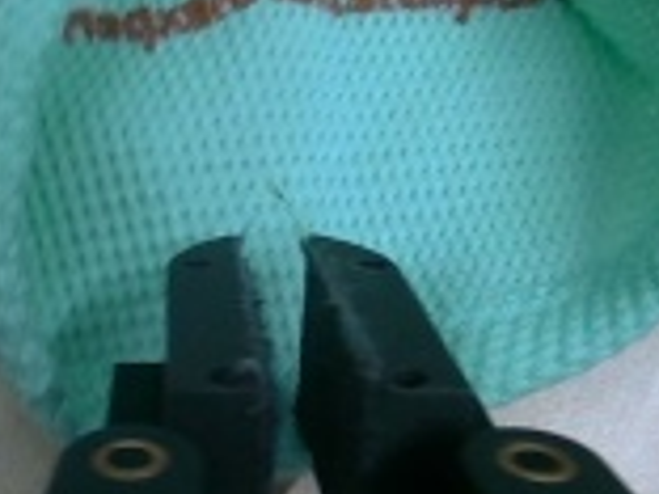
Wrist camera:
- range to the spot at pixel column 306, row 133: 11.0 cm
- closer to viewer the spot at pixel column 306, row 382 vs the spot at pixel column 403, row 154: the spot at pixel column 306, row 382
- the spot at pixel column 35, row 217 camera range: 9.7 cm
- measured depth of the spot at pixel column 610, row 14: 12.4 cm
- the spot at pixel column 149, row 187 depth from viewpoint: 10.0 cm
